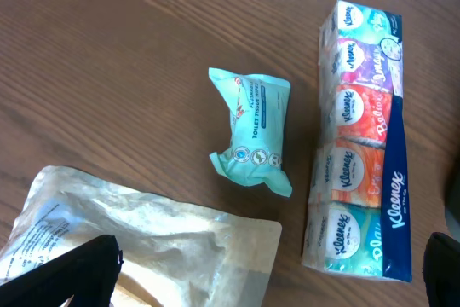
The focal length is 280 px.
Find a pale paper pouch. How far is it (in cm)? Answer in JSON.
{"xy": [200, 251], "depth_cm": 23.4}
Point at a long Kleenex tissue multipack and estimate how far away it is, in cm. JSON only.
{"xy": [357, 229], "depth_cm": 20.8}
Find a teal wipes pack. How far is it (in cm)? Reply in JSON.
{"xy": [255, 93], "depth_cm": 25.5}
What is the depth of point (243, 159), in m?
0.233
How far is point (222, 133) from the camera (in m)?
0.285
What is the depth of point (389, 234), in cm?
21.0
